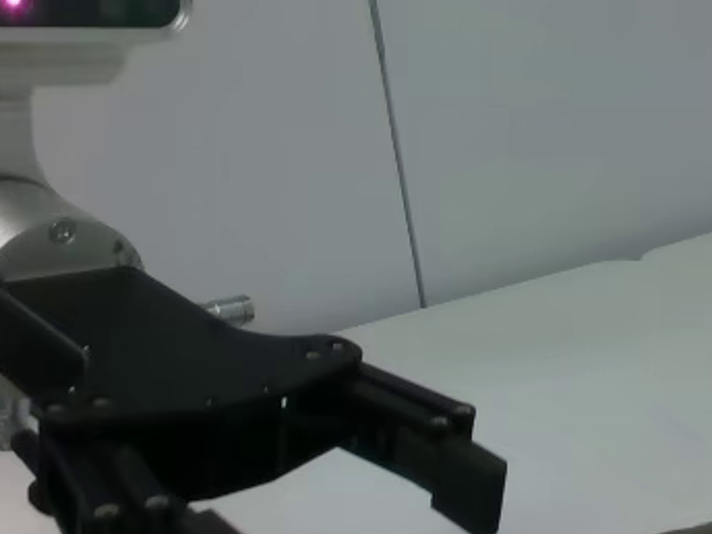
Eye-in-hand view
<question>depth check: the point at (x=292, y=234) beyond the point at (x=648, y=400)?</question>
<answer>yes</answer>
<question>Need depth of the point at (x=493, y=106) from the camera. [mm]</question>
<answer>About 883 millimeters.</answer>
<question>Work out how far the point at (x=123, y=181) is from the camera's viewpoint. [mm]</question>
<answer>Looks like 820 millimeters.</answer>
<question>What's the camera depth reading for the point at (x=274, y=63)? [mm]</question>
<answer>Maybe 831 millimeters.</answer>
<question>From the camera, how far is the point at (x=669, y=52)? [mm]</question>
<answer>Its depth is about 916 millimeters.</answer>
